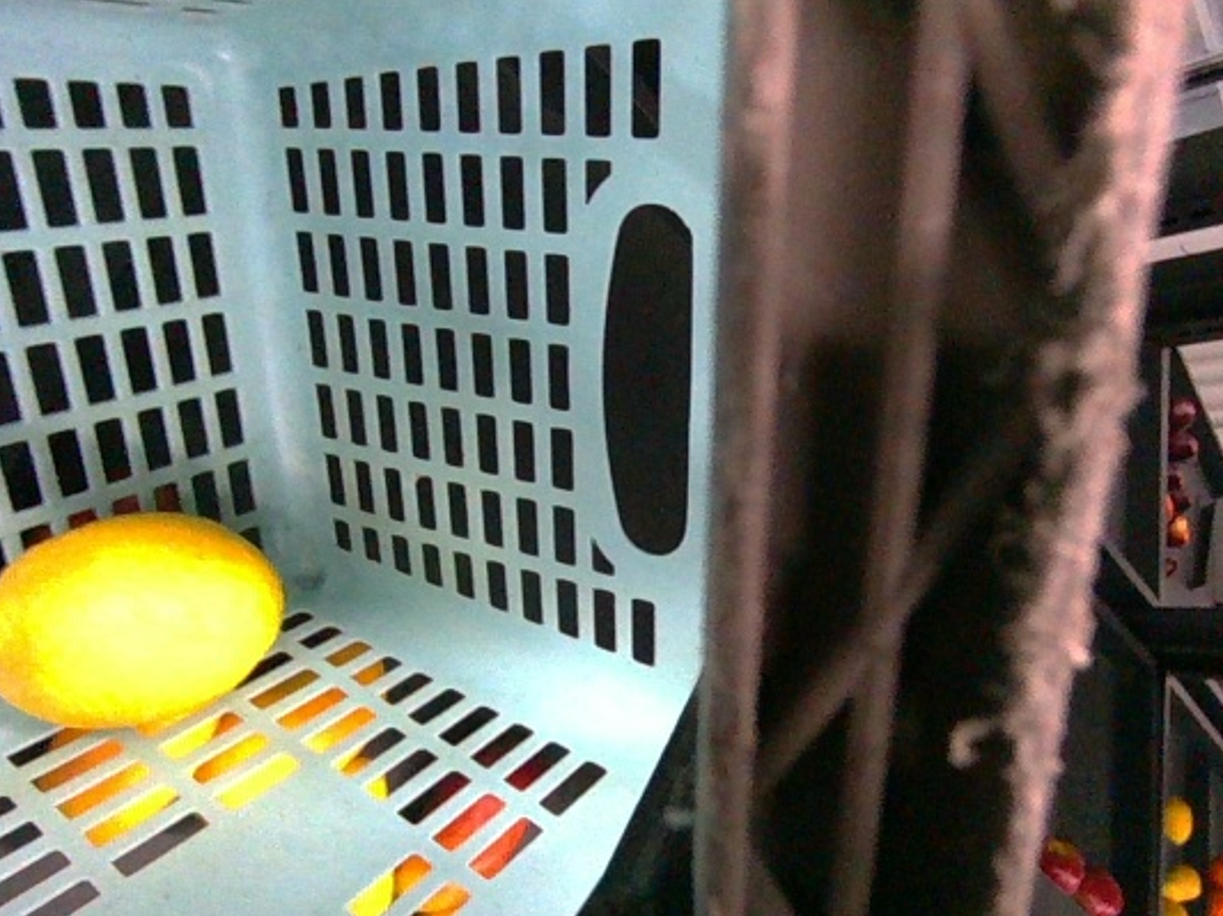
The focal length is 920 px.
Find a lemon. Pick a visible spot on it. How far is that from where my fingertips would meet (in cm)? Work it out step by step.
Where the fingertips would meet: pixel (767, 671), depth: about 10.2 cm
Lemon: pixel (125, 620), depth: about 24.7 cm
Forward = object depth - fingertip depth = 24.7 - 10.2 = 14.5 cm
Right of the fingertips: about -16.2 cm
Down from the fingertips: about 1.7 cm
Distance = sqrt(forward^2 + right^2 + down^2) = sqrt(14.5^2 + (-16.2)^2 + 1.7^2) = 21.8 cm
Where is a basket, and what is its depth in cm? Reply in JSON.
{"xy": [333, 203], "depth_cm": 29.1}
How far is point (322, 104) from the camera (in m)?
0.280
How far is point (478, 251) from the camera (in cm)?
26.7
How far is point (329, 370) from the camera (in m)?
0.315
